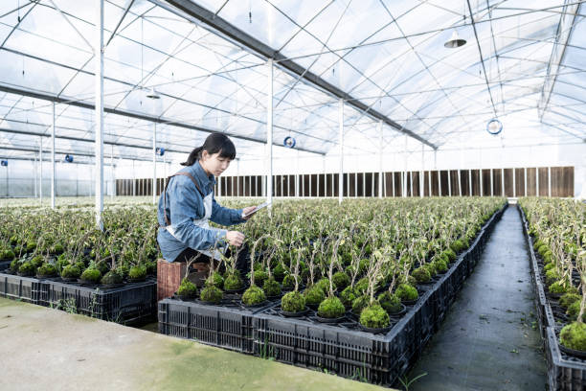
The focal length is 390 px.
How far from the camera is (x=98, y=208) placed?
830 cm

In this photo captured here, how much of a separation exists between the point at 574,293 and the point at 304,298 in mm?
2133

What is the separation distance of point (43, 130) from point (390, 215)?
83.1 ft

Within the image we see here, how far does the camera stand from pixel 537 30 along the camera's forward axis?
17.5 metres

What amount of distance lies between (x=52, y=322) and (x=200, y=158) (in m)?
1.77

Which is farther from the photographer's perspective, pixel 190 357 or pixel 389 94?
pixel 389 94

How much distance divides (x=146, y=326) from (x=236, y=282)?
1.10 m

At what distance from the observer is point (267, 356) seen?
9.03 feet

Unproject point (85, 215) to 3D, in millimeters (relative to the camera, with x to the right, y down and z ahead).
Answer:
(-4955, 469, 9203)

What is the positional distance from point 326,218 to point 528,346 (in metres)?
4.58

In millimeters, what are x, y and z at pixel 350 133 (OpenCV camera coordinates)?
(5040, -5374, 33500)

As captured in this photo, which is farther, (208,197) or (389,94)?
(389,94)

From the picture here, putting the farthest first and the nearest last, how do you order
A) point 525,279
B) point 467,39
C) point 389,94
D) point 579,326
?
1. point 389,94
2. point 467,39
3. point 525,279
4. point 579,326

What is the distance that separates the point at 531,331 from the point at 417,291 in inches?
48.0

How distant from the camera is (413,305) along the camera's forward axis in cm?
329

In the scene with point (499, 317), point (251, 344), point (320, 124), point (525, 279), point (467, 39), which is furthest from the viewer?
point (320, 124)

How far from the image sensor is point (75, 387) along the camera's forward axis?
2039mm

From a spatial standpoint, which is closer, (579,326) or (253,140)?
(579,326)

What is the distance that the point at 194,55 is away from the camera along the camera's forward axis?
1459cm

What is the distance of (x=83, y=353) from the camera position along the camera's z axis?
2.47 meters

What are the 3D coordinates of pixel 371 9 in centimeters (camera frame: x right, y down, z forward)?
(238, -567, 1173)

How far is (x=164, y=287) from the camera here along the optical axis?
3.66 m

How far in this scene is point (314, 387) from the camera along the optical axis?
2.05 meters
